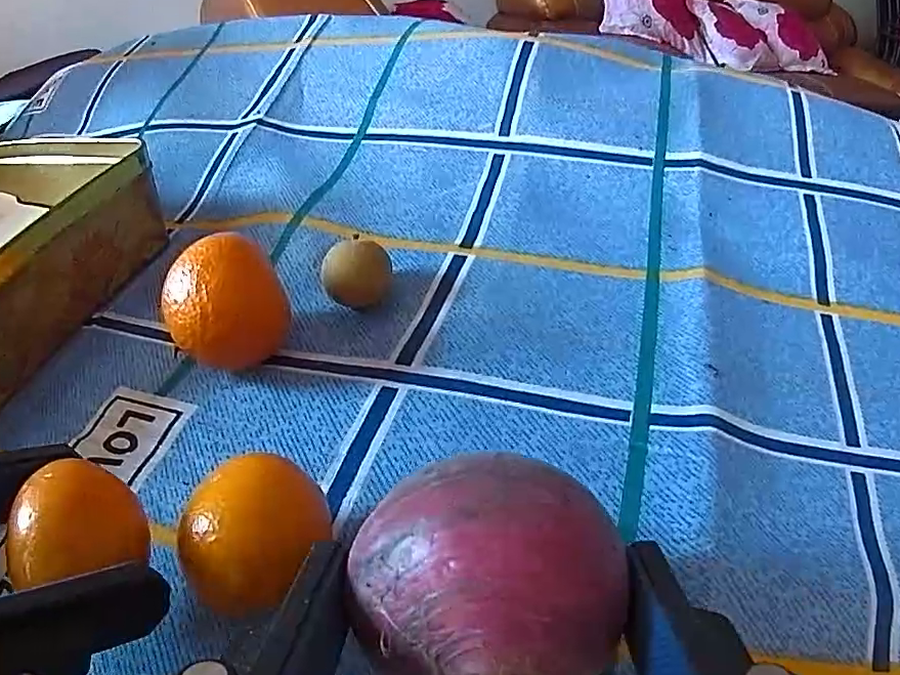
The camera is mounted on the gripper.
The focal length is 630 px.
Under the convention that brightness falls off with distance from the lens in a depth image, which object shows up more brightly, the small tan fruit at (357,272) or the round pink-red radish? The round pink-red radish.
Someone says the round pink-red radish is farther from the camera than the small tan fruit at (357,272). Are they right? No.
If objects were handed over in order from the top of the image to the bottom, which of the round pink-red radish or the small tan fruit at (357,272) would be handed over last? The round pink-red radish.
